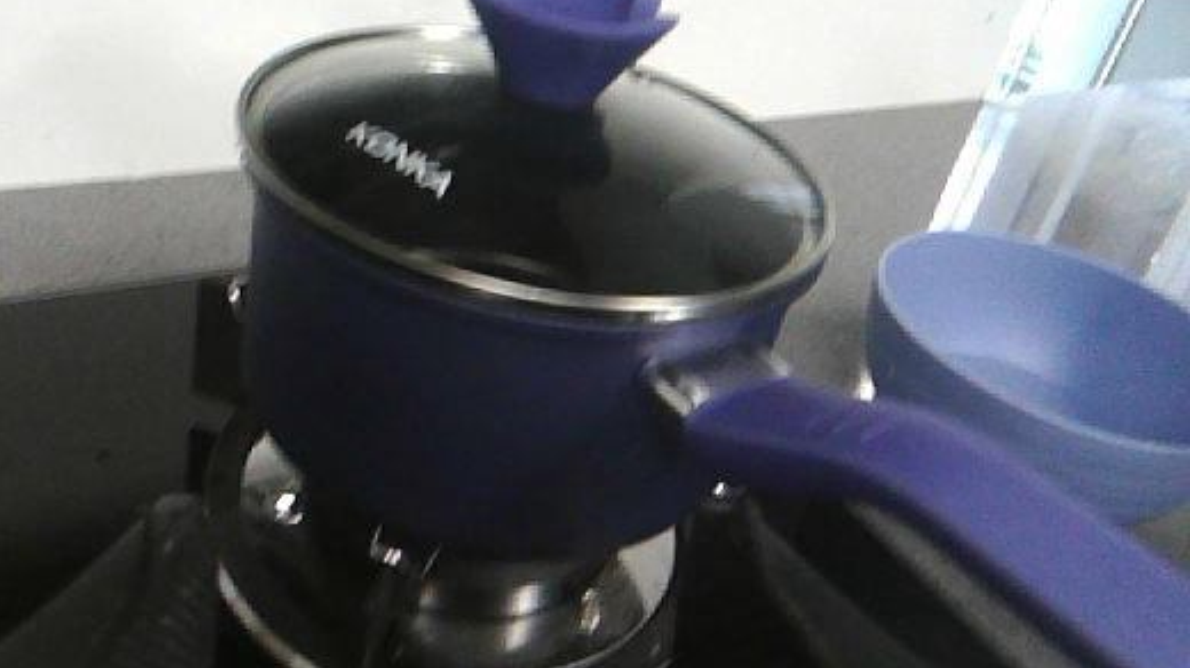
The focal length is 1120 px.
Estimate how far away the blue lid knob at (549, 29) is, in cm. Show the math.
Physical span ≈ 4.4 cm
Edges: (481, 21), (653, 42)
Span in pixels = √((653 - 481)² + (42 - 21)²) = 173 px
Distance from the camera = focal length · physical span / span in pixels = 1120 · 4.4 / 173 = 28.5 cm
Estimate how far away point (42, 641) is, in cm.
8.2
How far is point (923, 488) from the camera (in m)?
0.20
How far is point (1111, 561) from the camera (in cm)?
18.1
